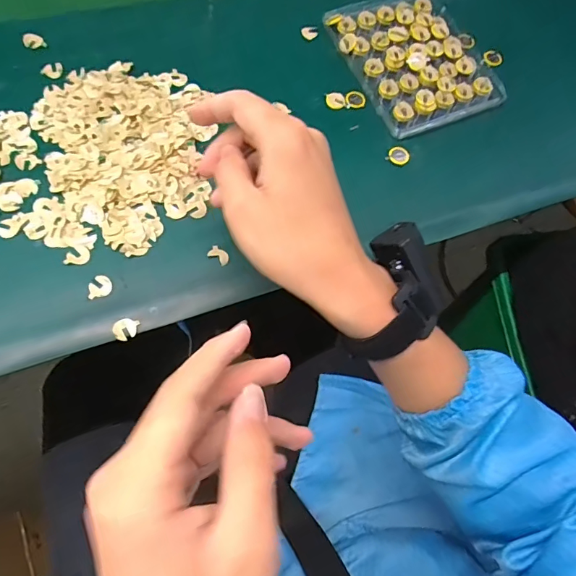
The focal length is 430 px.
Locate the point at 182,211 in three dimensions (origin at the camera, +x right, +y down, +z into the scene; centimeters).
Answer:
(-9.4, -6.8, 38.3)

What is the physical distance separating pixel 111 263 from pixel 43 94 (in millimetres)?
190

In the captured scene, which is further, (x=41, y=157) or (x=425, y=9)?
(x=425, y=9)

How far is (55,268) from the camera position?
1.170ft

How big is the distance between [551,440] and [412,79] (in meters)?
0.358

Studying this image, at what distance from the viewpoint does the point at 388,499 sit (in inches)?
16.40

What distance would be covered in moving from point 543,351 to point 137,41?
55.5 centimetres

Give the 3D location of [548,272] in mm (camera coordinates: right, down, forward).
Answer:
(286, -17, 464)

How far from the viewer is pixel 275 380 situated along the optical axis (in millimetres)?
226

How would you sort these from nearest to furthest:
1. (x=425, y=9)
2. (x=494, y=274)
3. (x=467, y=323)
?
(x=425, y=9)
(x=494, y=274)
(x=467, y=323)

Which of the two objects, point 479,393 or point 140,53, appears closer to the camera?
point 479,393

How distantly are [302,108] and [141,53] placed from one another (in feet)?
0.564

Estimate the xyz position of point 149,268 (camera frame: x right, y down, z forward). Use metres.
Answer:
(-0.117, -0.016, 0.364)

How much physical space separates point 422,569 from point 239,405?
25.9 cm

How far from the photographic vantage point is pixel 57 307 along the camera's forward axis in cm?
34.9

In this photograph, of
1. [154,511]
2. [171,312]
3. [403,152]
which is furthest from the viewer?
[403,152]

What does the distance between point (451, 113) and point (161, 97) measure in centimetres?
29.7

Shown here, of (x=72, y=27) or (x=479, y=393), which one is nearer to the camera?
(x=479, y=393)

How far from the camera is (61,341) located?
1.110 feet

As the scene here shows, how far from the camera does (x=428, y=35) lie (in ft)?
1.519

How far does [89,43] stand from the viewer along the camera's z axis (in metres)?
0.439

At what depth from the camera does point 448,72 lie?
1.477 feet

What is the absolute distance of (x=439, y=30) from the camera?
1.531 feet
